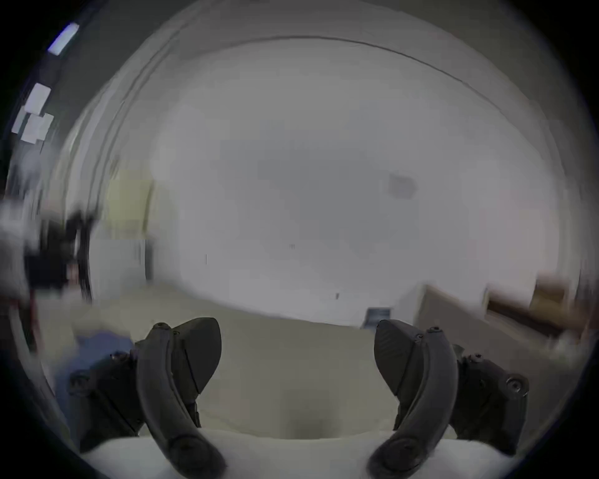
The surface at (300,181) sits 111.5 centimetres from the camera.
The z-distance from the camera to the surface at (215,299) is 119.1 centimetres.
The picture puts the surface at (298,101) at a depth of 110.3 centimetres.
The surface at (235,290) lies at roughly 117.2 centimetres from the camera.
